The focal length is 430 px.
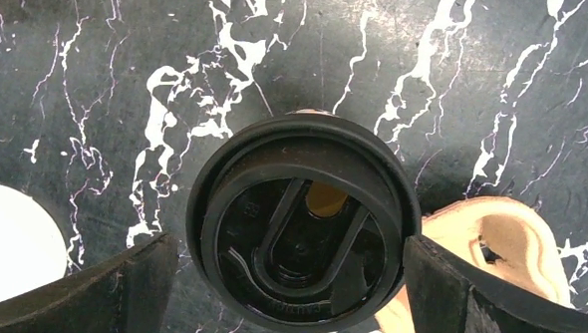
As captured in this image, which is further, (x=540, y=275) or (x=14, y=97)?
(x=14, y=97)

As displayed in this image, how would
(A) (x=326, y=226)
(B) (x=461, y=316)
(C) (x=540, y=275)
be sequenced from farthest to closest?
1. (C) (x=540, y=275)
2. (A) (x=326, y=226)
3. (B) (x=461, y=316)

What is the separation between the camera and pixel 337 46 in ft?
0.816

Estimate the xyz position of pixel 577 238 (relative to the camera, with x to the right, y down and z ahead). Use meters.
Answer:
(0.185, 0.047, 0.270)

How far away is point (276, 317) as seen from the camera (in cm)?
15.9

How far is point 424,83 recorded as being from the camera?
9.88 inches

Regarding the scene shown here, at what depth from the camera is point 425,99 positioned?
0.253 metres

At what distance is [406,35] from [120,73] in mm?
167

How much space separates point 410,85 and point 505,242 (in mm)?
108

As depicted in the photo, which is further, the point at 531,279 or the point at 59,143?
the point at 59,143

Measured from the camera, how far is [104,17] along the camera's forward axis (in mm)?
253

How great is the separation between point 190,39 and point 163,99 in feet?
0.128

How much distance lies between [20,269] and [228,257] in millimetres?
218

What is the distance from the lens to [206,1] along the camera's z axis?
247mm

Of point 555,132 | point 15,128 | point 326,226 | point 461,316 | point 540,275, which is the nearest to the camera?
point 461,316

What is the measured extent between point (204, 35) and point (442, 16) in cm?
13.4

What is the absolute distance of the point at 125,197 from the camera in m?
0.284

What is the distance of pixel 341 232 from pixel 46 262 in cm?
24.1

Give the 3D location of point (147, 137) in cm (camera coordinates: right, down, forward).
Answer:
(-9.0, -1.8, 27.2)

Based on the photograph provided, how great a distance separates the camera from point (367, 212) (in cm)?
13.9

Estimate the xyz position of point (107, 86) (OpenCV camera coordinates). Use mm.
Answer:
(-111, -48, 264)

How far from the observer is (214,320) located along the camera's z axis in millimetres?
306
